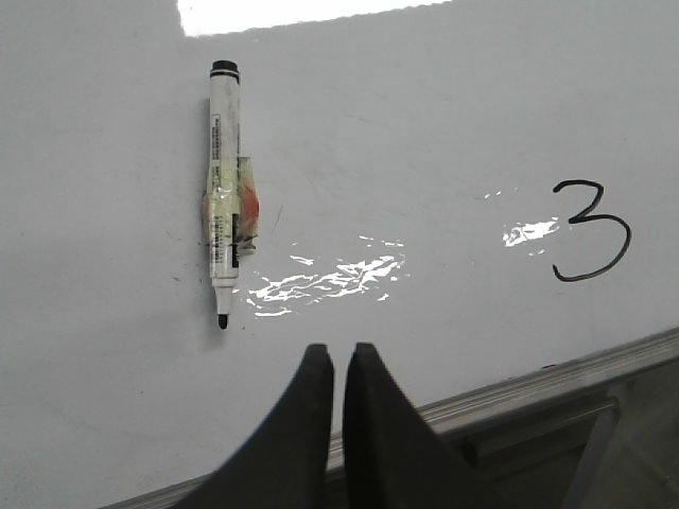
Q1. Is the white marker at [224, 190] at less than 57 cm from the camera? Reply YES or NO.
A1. YES

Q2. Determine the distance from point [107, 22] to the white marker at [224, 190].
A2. about 11.2 cm

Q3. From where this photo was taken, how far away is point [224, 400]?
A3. about 28.2 cm

